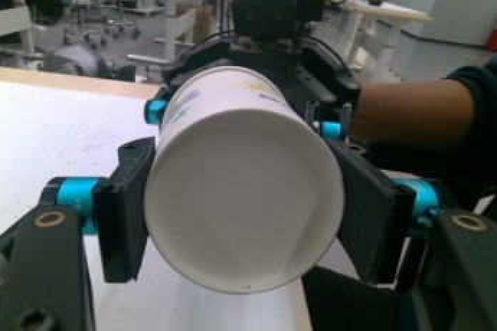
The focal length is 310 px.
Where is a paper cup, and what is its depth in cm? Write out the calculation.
Location: (245, 190)
Edge pixels: (160, 253), (305, 125)
Size in the image = √((305 − 160)² + (253 − 125)²) = 193 px
Physical size ≈ 5.1 cm
Distance from the camera = focal length × physical size / size in the image = 310 × 5.1 / 193 = 8.2 cm
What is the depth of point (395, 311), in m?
0.346
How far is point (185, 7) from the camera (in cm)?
312.5
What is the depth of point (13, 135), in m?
0.371
